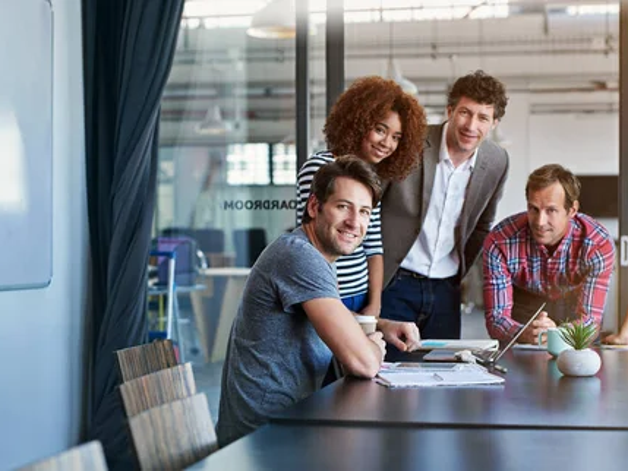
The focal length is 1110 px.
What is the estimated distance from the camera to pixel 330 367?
11.1ft

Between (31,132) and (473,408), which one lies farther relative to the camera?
(31,132)

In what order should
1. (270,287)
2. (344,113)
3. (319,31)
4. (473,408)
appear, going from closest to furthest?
(473,408), (270,287), (344,113), (319,31)

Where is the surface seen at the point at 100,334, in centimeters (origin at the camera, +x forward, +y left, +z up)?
(532, 103, -48)

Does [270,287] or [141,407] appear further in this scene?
[270,287]

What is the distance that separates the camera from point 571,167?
219 inches

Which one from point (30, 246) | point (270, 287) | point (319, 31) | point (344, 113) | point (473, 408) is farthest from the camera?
point (319, 31)

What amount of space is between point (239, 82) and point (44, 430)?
6.82 feet

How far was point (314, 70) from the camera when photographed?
5.77m

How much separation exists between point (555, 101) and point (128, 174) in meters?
3.71

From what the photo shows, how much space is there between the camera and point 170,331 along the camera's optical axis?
5816 mm

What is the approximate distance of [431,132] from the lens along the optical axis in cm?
424

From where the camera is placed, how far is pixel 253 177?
227 inches

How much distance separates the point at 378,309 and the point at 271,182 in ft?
6.44

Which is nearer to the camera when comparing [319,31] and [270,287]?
[270,287]

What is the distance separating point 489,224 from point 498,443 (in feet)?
8.46

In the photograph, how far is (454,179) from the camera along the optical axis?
13.9 feet

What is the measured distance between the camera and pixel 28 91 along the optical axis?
465cm

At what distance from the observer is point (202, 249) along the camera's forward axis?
229 inches

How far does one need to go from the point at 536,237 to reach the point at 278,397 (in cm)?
144

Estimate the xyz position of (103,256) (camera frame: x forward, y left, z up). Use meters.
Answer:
(5.39, 1.03, -0.10)

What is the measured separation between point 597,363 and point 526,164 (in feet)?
10.0

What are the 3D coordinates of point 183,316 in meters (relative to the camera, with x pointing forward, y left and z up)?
(5.84, 0.69, -0.43)
